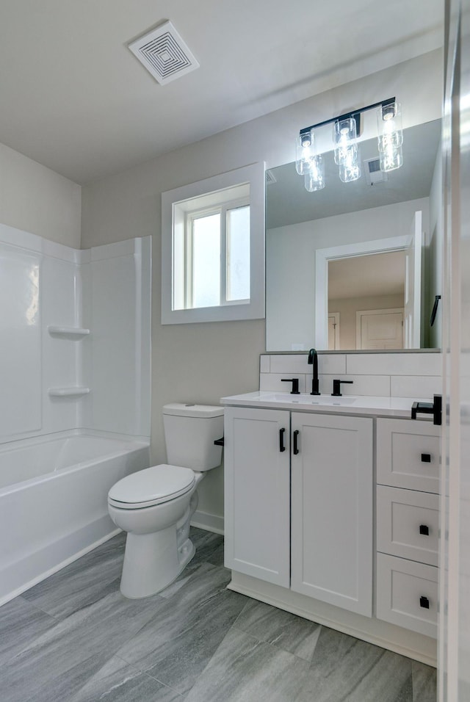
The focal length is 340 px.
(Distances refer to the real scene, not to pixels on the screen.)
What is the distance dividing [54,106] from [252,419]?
7.01ft

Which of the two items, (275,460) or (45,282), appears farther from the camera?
(45,282)

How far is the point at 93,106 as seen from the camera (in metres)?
2.02

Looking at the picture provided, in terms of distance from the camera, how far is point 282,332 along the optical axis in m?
1.99

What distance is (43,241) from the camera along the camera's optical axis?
257cm

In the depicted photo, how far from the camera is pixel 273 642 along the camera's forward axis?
1.33 metres

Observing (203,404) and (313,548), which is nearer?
(313,548)

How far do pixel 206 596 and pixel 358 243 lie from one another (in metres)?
1.88

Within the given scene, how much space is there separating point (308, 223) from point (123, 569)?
2.06m

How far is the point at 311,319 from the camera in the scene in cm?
190

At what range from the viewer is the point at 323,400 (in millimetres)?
1608

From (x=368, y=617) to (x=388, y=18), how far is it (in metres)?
2.49

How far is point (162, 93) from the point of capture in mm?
1908

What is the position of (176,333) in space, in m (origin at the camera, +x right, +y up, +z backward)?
(-0.41, 0.12, -2.38)

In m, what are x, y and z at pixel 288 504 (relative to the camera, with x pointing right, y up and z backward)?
(0.22, -0.64, -1.43)

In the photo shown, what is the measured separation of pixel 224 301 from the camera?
227 cm

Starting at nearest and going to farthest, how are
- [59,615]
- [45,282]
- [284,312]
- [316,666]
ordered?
[316,666] < [59,615] < [284,312] < [45,282]

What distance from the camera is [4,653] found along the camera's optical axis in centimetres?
128

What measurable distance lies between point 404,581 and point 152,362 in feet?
6.21

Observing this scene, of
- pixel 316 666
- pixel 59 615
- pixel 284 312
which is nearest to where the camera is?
pixel 316 666

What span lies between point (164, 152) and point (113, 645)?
2.79 m

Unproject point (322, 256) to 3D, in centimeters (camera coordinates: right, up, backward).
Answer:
(48, 52, -189)
